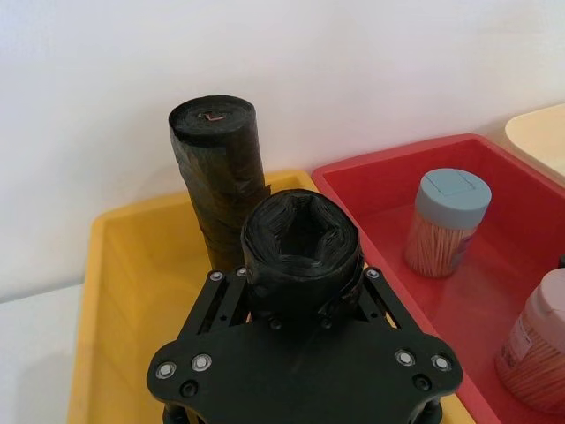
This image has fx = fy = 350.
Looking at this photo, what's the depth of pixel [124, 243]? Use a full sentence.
The camera is separated from pixel [124, 243] by 28.5 cm.
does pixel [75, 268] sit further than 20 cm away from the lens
yes
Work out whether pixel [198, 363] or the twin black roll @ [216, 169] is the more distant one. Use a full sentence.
Between pixel [198, 363] and the twin black roll @ [216, 169], the greater distance from the camera belongs to the twin black roll @ [216, 169].
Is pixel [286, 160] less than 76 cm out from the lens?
yes
